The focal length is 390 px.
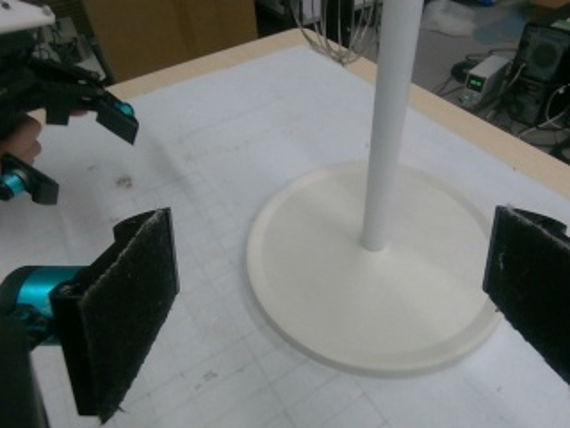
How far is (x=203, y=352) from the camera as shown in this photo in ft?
0.894

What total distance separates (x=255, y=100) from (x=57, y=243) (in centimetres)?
28.7

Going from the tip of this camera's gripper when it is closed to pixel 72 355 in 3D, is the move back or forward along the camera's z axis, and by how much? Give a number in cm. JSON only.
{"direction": "back", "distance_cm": 5.0}

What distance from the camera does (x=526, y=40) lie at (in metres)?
1.342

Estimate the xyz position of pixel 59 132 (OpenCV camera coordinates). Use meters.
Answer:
(-0.284, -0.102, 0.489)

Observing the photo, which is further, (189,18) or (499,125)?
(189,18)

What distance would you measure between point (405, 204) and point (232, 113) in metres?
0.257

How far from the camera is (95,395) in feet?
0.209

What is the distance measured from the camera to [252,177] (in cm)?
39.9

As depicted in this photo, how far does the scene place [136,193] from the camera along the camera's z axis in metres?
0.397

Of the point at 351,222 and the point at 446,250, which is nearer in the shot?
the point at 446,250

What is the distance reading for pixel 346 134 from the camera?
44.0cm

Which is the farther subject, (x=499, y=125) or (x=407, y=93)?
(x=499, y=125)

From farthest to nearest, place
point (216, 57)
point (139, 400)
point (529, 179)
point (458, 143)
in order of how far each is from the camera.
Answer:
point (216, 57)
point (458, 143)
point (529, 179)
point (139, 400)

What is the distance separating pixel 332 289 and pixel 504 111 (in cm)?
155.4

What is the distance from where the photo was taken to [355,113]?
470 millimetres

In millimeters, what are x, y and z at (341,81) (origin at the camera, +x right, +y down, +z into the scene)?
(77, -182, 529)

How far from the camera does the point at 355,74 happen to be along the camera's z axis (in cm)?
56.7

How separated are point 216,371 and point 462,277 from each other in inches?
7.46

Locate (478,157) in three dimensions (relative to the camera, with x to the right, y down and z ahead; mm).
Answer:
(199, -58, 394)

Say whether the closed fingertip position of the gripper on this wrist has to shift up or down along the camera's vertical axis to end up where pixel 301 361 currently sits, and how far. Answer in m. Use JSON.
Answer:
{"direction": "down", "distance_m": 0.094}

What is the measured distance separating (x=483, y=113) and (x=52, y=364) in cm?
161.2

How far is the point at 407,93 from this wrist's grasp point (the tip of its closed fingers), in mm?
137

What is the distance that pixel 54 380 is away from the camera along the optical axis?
26.6 centimetres

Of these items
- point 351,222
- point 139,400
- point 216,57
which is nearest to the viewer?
point 139,400

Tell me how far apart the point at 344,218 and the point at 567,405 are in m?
0.195

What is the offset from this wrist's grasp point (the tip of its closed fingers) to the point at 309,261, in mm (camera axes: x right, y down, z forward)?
(9, 31, 196)
